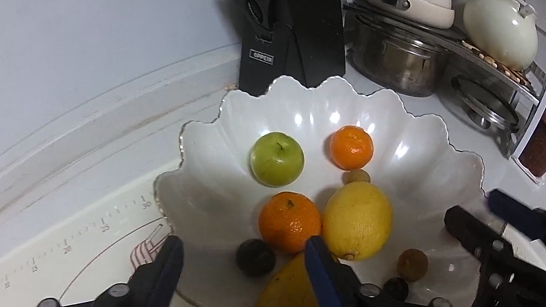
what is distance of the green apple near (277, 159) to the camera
Roughly 21.6 cm.
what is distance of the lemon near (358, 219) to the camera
Roughly 16.0 cm.
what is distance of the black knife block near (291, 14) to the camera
Roughly 24.7 cm.
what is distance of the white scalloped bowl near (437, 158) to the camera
Roughly 21.5 cm.
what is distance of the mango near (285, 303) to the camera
Roughly 13.3 cm.
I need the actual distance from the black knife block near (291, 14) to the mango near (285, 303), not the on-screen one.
Roughly 27.7 cm.
